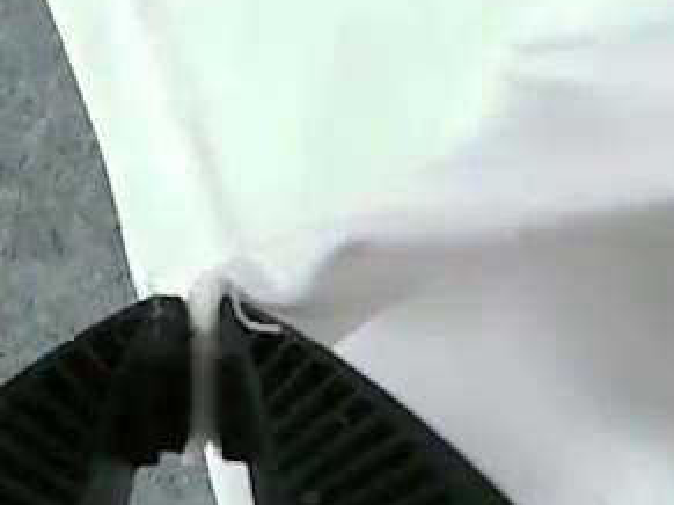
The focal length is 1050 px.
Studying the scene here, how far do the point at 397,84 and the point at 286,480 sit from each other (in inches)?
3.47

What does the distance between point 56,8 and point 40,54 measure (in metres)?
0.011

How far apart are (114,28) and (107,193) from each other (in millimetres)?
31

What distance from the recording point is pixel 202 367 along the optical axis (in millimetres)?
131

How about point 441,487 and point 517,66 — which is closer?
point 441,487

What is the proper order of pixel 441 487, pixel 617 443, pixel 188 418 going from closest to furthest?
pixel 441 487 → pixel 188 418 → pixel 617 443

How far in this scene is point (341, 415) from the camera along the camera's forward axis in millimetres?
111

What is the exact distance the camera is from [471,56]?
0.561 feet

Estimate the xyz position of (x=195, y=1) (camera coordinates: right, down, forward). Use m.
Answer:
(-0.025, -0.045, 0.184)

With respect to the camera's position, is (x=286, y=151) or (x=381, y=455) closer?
(x=381, y=455)

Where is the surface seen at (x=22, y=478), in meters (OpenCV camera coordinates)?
(-0.029, 0.021, 0.098)

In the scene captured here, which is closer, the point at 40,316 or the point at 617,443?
the point at 617,443

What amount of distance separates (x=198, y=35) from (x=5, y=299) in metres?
0.065

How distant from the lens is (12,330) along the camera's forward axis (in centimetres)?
20.3

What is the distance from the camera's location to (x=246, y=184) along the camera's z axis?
181 millimetres

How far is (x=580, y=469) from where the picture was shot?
0.546ft

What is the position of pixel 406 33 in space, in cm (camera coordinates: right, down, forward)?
(1.2, -3.6, 17.4)

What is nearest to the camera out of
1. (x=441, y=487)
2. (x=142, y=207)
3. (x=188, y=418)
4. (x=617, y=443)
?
(x=441, y=487)

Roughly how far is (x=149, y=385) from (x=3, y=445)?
0.067 feet

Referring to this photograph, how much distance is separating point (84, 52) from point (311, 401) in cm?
10.9

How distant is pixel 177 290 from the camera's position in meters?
0.188

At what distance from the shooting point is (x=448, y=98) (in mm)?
172

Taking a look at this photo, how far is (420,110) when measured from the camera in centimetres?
17.3
